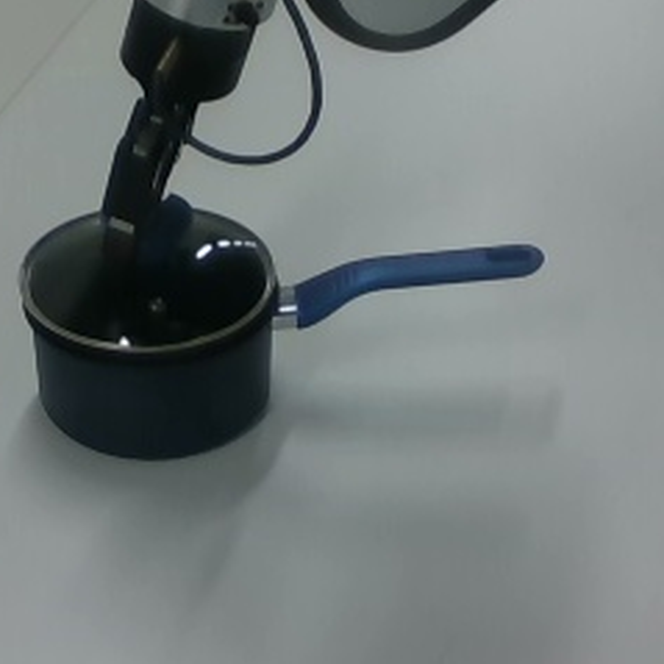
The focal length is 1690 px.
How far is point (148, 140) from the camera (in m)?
0.990
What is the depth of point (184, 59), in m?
0.969
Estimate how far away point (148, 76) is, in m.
0.982
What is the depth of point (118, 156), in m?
0.982
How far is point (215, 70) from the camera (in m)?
0.977
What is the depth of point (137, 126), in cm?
99.8
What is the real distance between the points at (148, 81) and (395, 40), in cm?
18.2
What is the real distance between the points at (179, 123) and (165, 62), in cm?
5.3
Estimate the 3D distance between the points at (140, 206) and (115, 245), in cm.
5.7
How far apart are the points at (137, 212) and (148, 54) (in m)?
0.095
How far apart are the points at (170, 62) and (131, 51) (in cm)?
2.8
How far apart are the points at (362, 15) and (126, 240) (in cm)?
26.1
